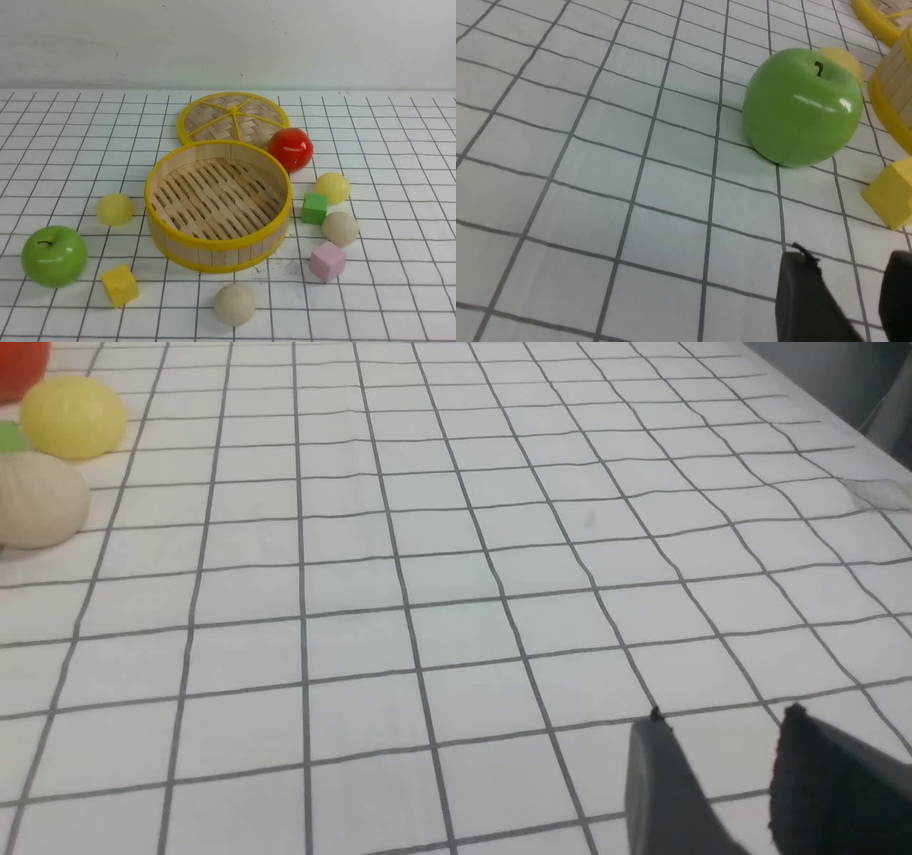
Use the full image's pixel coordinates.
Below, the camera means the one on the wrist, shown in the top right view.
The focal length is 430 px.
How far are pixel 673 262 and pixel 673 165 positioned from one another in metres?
0.073

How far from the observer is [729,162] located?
0.975ft

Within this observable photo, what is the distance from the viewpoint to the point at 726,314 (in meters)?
0.217

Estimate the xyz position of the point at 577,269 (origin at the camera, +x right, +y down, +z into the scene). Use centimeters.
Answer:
(-5.2, 4.8, 20.9)

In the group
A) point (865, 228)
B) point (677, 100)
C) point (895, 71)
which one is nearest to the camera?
point (865, 228)

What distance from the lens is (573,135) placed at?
270 mm

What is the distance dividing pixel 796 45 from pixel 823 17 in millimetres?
107

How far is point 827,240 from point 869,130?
0.153m

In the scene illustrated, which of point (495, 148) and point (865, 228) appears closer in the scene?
point (495, 148)

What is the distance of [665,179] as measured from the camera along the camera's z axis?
267 millimetres

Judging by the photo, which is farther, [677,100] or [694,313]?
[677,100]

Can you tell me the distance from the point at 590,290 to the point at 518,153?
0.095 m

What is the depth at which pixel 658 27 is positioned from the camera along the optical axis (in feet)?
1.286

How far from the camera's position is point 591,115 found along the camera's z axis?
0.943 feet

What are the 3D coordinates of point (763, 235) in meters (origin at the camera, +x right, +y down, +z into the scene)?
(0.048, 0.039, 0.261)

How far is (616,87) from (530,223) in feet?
0.437

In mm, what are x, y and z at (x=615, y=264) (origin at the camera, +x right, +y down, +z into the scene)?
(-35, 47, 218)

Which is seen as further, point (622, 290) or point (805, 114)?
point (805, 114)

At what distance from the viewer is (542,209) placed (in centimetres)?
22.7

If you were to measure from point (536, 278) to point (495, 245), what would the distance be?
26 millimetres

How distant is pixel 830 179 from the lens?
318mm

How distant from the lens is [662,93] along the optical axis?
0.327 meters

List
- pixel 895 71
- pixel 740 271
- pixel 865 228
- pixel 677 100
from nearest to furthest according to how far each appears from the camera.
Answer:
pixel 740 271 → pixel 865 228 → pixel 677 100 → pixel 895 71
